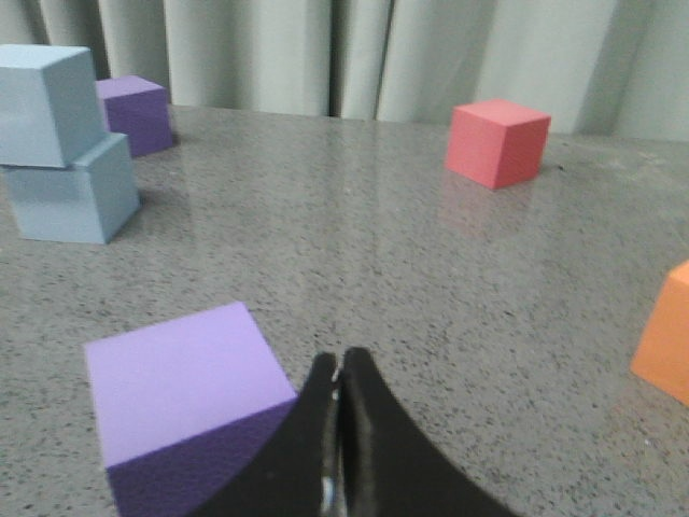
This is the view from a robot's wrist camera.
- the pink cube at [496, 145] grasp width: 8.4cm.
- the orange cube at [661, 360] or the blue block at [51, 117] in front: The orange cube.
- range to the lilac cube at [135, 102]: 48.8cm.
